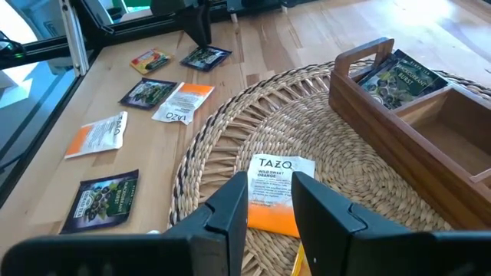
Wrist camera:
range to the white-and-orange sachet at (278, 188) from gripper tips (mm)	131
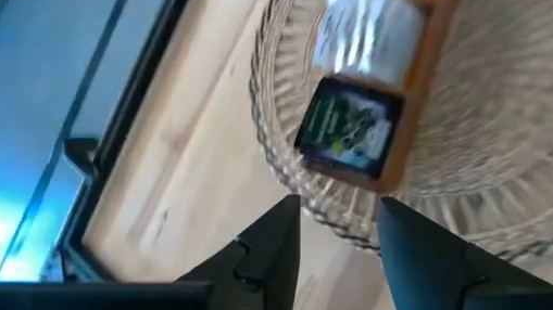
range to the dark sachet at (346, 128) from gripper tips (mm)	183
